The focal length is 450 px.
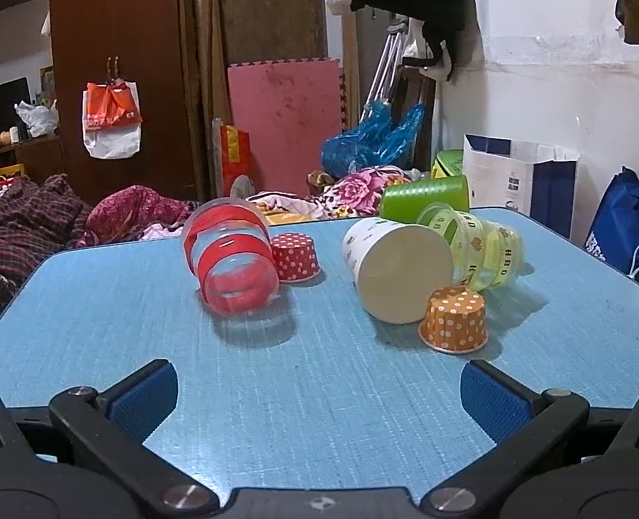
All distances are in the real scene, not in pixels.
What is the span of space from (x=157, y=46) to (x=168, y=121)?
1.394 feet

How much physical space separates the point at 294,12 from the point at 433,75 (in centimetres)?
157.8

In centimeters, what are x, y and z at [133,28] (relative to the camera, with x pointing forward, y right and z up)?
(204.8, -100.1, 124.7)

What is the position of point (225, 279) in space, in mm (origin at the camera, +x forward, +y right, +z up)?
(308, -65, -14)

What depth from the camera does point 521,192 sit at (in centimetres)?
82.0

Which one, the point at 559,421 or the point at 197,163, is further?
the point at 197,163

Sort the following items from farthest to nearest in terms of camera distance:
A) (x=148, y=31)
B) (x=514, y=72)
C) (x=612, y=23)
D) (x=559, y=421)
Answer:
1. (x=148, y=31)
2. (x=514, y=72)
3. (x=612, y=23)
4. (x=559, y=421)

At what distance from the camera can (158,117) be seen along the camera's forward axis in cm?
225.5

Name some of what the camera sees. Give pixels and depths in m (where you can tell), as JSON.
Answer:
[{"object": "blue textured table", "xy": [89, 316], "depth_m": 0.334}, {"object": "red dotted paper baking cup", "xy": [295, 258], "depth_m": 0.376}, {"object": "white paper cup", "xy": [393, 270], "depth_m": 0.297}, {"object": "orange dotted paper baking cup", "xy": [454, 321], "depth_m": 0.276}, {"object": "green plastic cup", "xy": [425, 197]}]

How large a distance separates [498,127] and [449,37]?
38.0cm

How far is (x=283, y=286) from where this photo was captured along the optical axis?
14.82 inches

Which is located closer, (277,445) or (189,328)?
(277,445)

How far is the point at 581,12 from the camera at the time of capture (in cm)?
76.5

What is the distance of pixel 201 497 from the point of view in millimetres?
60

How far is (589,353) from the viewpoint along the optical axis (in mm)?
266

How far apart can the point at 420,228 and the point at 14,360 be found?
310 millimetres

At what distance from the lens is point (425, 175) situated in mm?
1453

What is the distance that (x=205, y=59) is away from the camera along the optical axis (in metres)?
2.438
